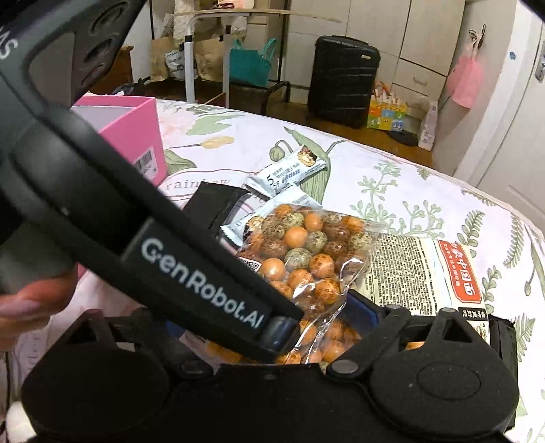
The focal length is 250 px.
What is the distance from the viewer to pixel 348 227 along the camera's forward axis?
0.172 m

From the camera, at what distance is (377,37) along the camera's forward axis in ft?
3.452

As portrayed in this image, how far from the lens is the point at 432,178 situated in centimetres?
34.0

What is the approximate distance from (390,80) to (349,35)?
0.376 m

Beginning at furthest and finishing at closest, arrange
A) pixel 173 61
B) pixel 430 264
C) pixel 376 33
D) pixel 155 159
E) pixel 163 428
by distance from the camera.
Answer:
pixel 173 61, pixel 376 33, pixel 155 159, pixel 430 264, pixel 163 428

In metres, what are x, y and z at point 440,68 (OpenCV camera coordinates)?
(1.055, -1.041, 1.035)

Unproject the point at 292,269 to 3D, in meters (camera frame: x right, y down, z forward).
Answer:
(0.013, 0.018, 0.146)

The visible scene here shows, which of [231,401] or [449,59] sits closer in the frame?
[231,401]

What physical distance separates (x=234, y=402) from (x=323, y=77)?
4.910 feet

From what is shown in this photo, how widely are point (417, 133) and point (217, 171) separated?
161.9cm

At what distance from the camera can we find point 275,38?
1121mm

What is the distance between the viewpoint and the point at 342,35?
1.105m

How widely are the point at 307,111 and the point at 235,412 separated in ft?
5.390

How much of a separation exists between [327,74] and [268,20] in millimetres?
573

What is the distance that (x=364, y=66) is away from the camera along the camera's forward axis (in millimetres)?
1055

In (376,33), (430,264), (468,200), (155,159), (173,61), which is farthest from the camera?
(173,61)

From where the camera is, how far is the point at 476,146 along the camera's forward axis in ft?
2.647

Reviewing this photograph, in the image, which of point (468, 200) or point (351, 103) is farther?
point (351, 103)

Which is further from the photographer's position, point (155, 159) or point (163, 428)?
point (155, 159)

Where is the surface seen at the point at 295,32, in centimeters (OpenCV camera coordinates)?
(15.8, -122.1, 115.1)

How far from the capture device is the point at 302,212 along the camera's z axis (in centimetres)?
17.1

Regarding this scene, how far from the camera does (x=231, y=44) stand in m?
0.969

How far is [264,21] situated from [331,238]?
67.60 inches
